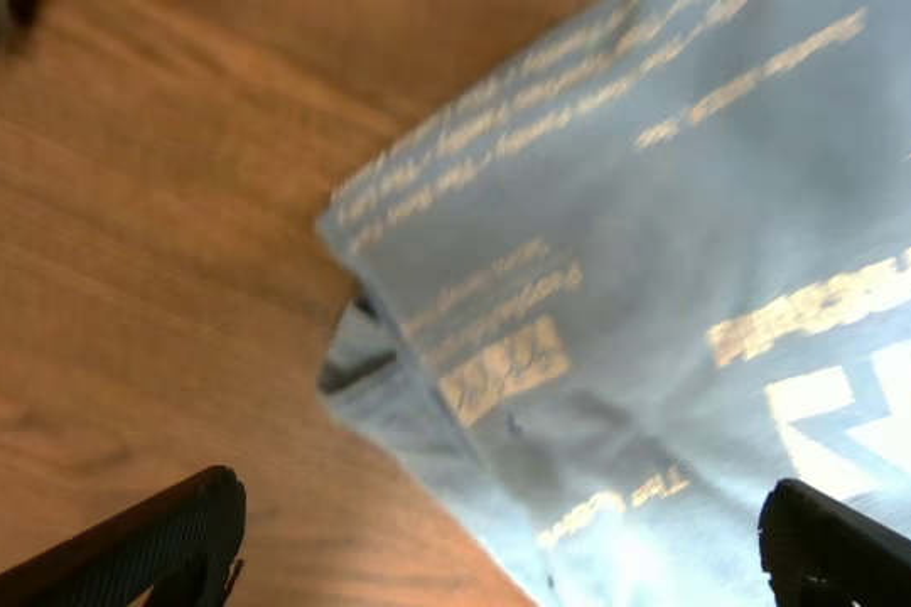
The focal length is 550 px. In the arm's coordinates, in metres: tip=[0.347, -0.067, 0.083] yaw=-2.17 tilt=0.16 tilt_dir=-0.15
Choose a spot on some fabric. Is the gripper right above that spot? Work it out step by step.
Fabric: at (690, 247)
Where the gripper would land: (523, 322)
Offset right in the image ≈ 0.051 m
Offset up in the image ≈ 0.026 m
Image right, in the arm's axes = (cos(yaw), sin(yaw)) = (cos(-2.17), sin(-2.17)) = (-0.564, -0.826)
Image up, in the arm's axes = (-sin(yaw), cos(yaw)) = (0.826, -0.564)
Move = offset right * image right + offset up * image up = 0.051 * (-0.564, -0.826) + 0.026 * (0.826, -0.564) = (-0.007, -0.057) m
New position = tip + move = (0.347, -0.067) + (-0.007, -0.057) = (0.340, -0.124) m
Distance to move = sqrt((-0.007)^2 + (-0.057)^2) = 0.057 m
Lined up (within 0.02 m)? 0.057 >= 0.02, so no
